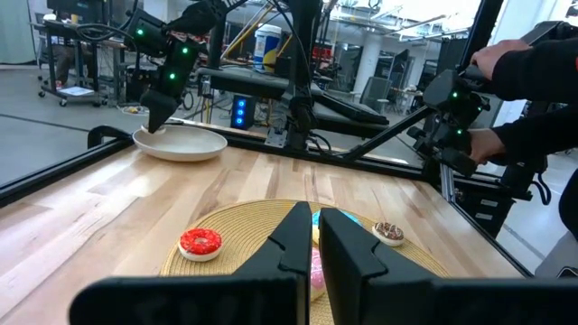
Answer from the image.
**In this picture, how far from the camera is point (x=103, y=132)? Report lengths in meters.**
About 0.616 meters from the camera.

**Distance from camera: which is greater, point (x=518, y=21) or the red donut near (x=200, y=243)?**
I'd go with point (x=518, y=21).

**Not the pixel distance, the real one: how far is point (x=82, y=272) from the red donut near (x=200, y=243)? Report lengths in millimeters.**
Straight line: 118 millimeters.

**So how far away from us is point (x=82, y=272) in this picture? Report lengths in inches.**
11.6 inches, roughly.

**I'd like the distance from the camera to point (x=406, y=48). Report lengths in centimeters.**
Roughly 405.5 centimeters from the viewpoint.

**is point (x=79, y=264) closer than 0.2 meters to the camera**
no

